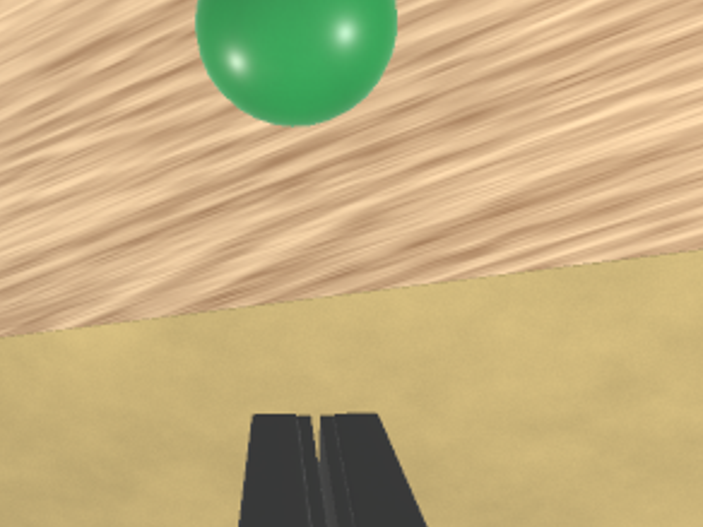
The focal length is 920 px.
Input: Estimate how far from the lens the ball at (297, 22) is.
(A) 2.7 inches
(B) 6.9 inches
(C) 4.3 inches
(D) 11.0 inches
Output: B
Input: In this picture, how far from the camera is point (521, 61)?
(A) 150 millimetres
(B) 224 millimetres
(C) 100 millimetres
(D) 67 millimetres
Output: B
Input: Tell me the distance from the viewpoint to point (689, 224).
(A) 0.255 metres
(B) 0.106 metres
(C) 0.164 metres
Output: A
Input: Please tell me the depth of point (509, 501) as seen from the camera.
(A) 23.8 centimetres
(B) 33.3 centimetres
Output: B
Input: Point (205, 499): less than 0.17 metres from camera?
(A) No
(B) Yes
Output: A
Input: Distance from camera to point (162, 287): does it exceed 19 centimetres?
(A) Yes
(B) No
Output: A
